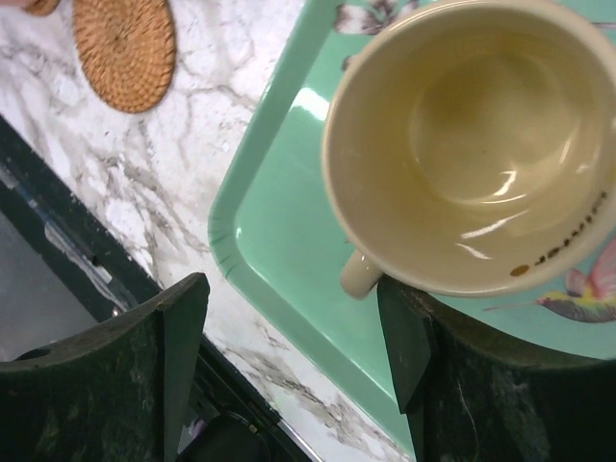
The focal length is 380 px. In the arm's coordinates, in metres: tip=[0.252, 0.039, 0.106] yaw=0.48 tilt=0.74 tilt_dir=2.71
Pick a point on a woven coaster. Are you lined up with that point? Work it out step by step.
Woven coaster: pixel (125, 38)
Where the gripper would land, going straight down: (371, 219)
Error right in the image ≈ -0.191 m
Error up in the image ≈ 0.112 m
Image right, in the arm's axes = (cos(yaw), sin(yaw)) = (cos(0.48), sin(0.48)) = (0.887, 0.462)
Image up, in the arm's axes = (-sin(yaw), cos(yaw)) = (-0.462, 0.887)
Move = error right · image right + error up · image up = -0.191 · (0.887, 0.462) + 0.112 · (-0.462, 0.887) = (-0.221, 0.011) m
New position = tip + move = (0.252, 0.039) + (-0.221, 0.011) = (0.031, 0.050) m
Distance to move = √((-0.221)² + 0.011²) = 0.221 m
Lined up (within 0.02 m)? 0.221 ≥ 0.02, so no
